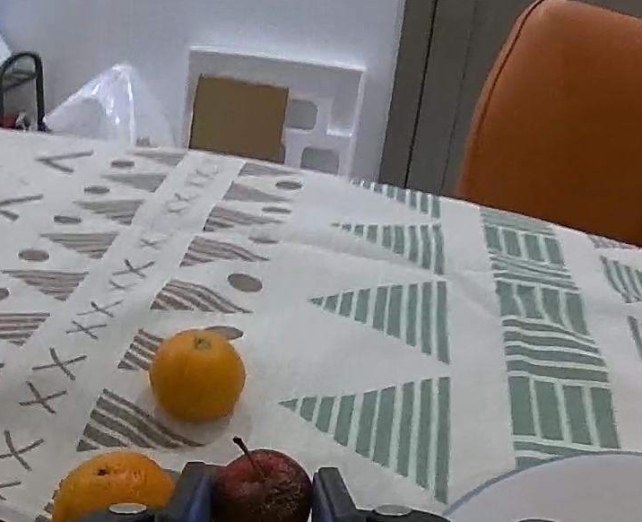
Query: If I'm looking through this camera, how far away is the point at column 368, row 111? Give it in m. Use a full sentence.
Result: The point at column 368, row 111 has a depth from the camera of 1.67 meters.
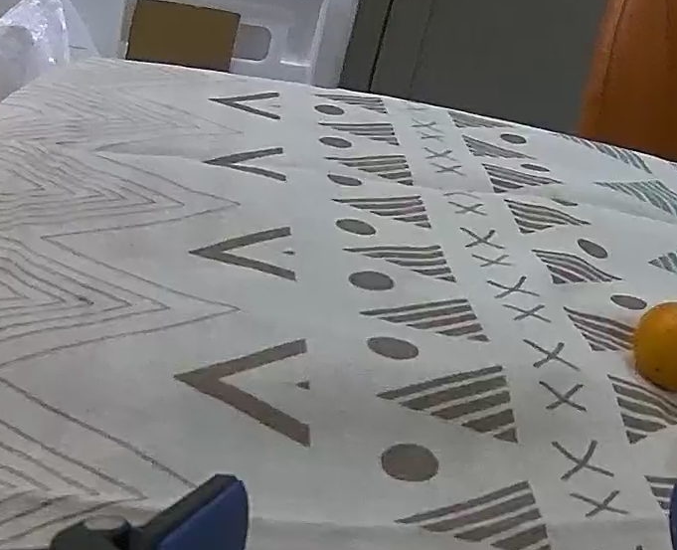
Query: If I'm looking through this camera, how far away is the point at column 570, row 452? Give it in m. Use a full sentence.
Result: The point at column 570, row 452 has a depth from the camera of 0.24 meters.
